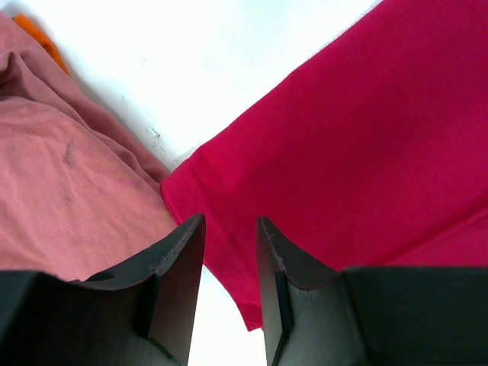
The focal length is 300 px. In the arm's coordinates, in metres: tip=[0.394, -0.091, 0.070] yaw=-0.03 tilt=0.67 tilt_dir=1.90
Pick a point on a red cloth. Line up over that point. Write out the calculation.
Red cloth: at (361, 155)
Where the gripper would land: (250, 198)
Offset right in the picture ≈ 0.064 m
Offset up in the picture ≈ 0.030 m
Picture right, in the arm's axes = (cos(yaw), sin(yaw)) = (cos(-0.03), sin(-0.03)) = (1.000, -0.030)
Picture up, in the arm's axes = (-sin(yaw), cos(yaw)) = (0.030, 1.000)
Move = offset right × picture right + offset up × picture up = 0.064 × (1.000, -0.030) + 0.030 × (0.030, 1.000) = (0.065, 0.028) m
Goal = tip + move = (0.394, -0.091) + (0.065, 0.028) = (0.459, -0.063) m
Distance to move = √(0.065² + 0.028²) = 0.071 m
Lined up before moving (within 0.02 m)? 0.071 ≥ 0.02, so no
